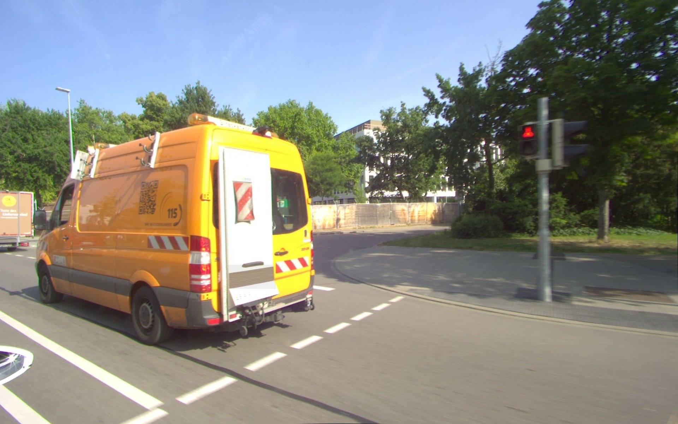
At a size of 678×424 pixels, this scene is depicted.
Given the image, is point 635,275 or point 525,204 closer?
point 635,275

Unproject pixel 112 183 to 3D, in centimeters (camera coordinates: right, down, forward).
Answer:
(-319, -48, 489)

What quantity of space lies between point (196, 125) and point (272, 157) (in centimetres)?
91

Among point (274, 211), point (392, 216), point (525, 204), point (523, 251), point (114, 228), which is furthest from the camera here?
point (392, 216)

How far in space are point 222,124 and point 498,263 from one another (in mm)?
9037

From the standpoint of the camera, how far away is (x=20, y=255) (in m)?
14.6

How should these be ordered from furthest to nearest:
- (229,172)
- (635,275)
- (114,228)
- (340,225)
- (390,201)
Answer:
(390,201) → (340,225) → (635,275) → (114,228) → (229,172)

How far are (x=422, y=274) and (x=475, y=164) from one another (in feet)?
37.1

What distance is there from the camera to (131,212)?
4.47 metres

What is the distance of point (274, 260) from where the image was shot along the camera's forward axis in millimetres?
4034

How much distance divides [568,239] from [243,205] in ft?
57.0

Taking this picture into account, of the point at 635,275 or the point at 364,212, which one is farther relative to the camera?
the point at 364,212

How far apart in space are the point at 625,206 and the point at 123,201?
72.5ft

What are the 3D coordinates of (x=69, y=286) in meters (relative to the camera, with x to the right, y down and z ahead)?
(-4.43, 1.07, 5.68)

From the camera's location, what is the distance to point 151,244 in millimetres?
4123

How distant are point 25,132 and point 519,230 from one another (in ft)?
187

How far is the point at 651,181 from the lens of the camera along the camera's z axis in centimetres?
1733

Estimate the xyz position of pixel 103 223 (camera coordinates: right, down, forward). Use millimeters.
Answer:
(-3321, 74, 4889)

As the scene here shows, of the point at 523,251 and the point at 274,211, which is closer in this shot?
the point at 274,211

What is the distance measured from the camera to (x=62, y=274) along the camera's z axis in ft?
18.8

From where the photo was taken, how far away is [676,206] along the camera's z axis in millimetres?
16874

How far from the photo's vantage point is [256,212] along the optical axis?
12.6 ft

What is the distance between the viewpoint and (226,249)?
367 centimetres
